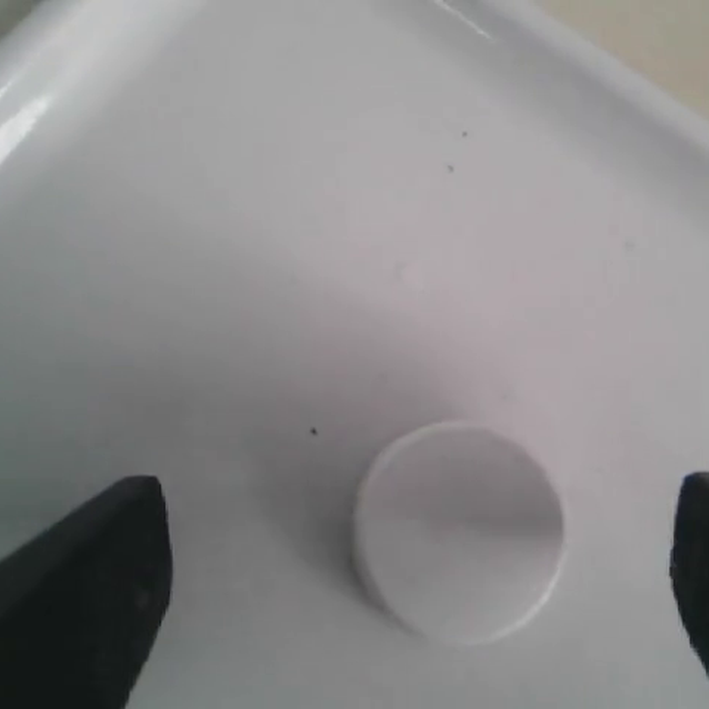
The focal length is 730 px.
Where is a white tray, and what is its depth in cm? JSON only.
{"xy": [265, 222], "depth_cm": 16.1}
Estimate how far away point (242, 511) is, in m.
0.146
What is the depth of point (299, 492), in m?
0.148
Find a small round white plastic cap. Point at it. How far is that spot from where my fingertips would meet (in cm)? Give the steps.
Where the fingertips would meet: pixel (425, 532), depth ≈ 12.0 cm
Small round white plastic cap: pixel (458, 510), depth ≈ 14.3 cm
Ahead = object depth − fingertip depth = 14.3 − 12.0 = 2.3 cm
Right of the fingertips ≈ 0.7 cm
Down from the fingertips ≈ 0.2 cm
Straight-line distance = √(ahead² + right² + down²) = √(2.3² + 0.7² + 0.2²) = 2.4 cm
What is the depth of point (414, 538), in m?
0.141
